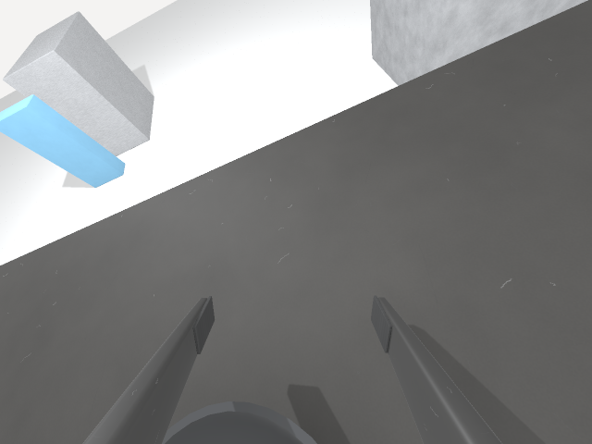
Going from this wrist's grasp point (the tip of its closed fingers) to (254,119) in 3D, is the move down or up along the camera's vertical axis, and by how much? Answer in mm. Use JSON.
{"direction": "up", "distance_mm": 654}

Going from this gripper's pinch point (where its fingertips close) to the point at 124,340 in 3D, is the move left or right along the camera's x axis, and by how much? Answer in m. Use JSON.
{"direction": "left", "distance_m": 0.104}

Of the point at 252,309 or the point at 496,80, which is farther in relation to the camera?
the point at 496,80

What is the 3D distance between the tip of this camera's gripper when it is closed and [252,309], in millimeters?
36

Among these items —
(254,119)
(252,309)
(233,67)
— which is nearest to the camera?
(252,309)

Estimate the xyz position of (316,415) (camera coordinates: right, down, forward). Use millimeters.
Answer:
(9, 82, 104)

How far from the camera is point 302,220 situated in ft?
0.50

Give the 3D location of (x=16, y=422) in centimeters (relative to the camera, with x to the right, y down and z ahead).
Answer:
(-16.7, 11.9, 14.6)

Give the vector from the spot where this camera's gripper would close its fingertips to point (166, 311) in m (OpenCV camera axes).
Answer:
(-0.078, 0.017, 0.041)

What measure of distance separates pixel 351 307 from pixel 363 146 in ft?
0.34

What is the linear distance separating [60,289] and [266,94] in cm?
162.4

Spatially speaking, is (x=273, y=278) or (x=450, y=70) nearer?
(x=273, y=278)

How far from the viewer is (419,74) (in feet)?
3.37

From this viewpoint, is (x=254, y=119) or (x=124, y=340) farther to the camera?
(x=254, y=119)

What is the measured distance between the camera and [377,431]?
0.316 feet

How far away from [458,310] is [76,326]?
231 mm

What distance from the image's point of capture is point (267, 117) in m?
1.45

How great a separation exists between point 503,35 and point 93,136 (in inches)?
86.93

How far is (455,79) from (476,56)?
0.082 ft

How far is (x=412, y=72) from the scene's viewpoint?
1076 mm

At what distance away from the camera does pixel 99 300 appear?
0.17m

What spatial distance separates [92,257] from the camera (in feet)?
0.64

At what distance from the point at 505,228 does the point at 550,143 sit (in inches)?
2.25

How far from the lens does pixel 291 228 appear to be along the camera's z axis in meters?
0.15

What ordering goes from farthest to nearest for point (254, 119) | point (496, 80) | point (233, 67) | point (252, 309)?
point (233, 67) → point (254, 119) → point (496, 80) → point (252, 309)

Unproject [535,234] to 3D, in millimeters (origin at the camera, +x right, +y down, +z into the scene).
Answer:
(109, 6, 112)

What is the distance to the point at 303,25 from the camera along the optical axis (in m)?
1.85
